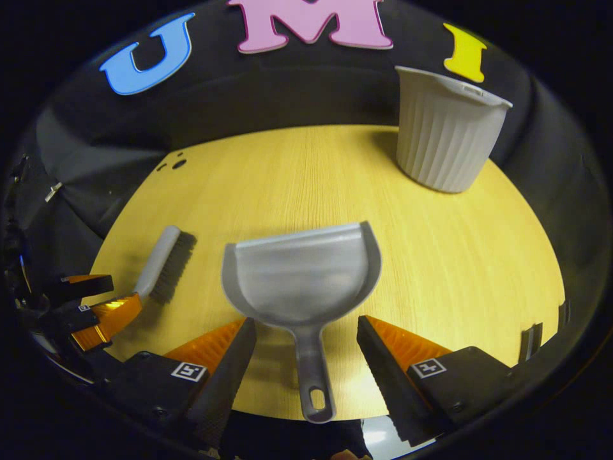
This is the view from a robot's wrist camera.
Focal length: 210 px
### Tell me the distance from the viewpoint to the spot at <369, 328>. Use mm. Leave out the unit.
116

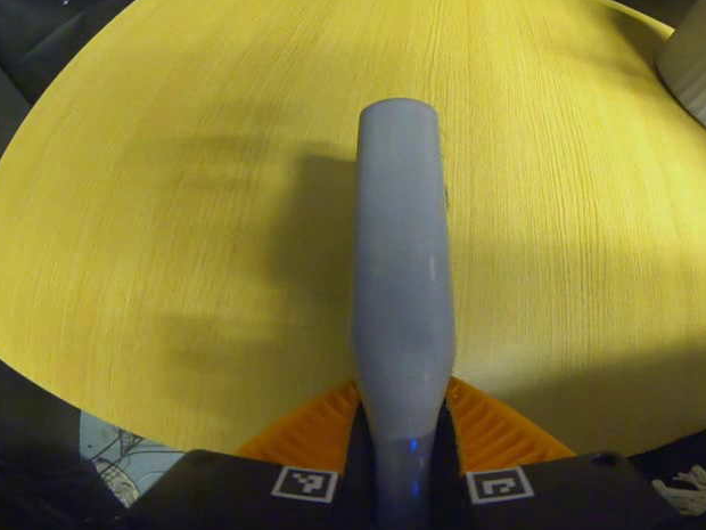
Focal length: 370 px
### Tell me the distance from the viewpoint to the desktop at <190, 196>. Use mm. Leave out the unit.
201

